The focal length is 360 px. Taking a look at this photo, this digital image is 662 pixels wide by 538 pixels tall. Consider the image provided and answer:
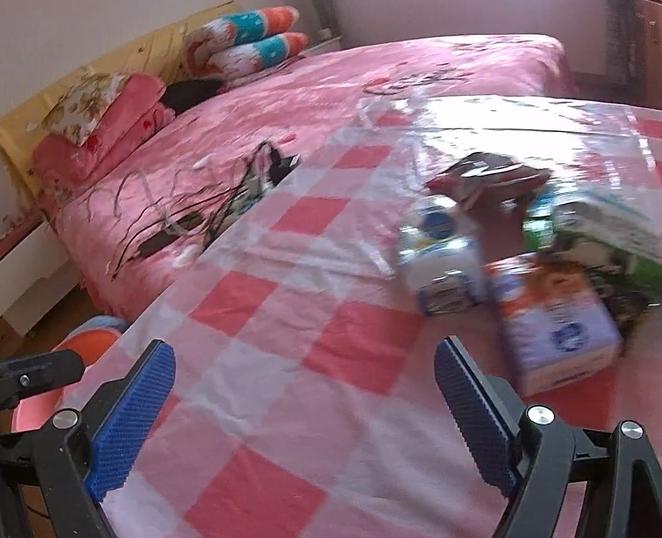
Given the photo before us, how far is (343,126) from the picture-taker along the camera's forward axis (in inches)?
18.77

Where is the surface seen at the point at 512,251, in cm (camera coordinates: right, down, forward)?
(12.1, -1.0, 21.8)

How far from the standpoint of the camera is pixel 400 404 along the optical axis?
16.8 centimetres

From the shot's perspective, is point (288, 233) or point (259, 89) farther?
point (259, 89)

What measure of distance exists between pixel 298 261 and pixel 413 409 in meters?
0.15

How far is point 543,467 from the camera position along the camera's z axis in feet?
0.18

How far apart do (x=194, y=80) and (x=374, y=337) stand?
6.708 ft

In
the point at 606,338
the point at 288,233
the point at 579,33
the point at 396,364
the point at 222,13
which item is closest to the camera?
the point at 606,338

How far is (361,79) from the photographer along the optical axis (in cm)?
105.6

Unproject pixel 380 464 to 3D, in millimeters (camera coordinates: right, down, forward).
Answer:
(24, 90, 148)

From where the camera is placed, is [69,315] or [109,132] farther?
[69,315]

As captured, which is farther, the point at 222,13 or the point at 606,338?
the point at 222,13

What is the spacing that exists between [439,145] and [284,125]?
0.66m

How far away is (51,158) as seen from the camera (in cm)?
124.1

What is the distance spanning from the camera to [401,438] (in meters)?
0.15

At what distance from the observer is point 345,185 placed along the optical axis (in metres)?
0.35

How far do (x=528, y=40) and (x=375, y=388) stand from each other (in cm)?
152.1

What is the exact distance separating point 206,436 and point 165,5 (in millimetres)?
2622

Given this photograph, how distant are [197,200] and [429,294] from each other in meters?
0.64

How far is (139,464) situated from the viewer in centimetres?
17.3

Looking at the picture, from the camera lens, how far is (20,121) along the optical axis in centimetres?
126.6

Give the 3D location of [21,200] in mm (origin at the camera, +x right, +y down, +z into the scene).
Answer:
(-1694, -349, 1414)

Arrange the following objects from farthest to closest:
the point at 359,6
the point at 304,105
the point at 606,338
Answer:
the point at 359,6
the point at 304,105
the point at 606,338
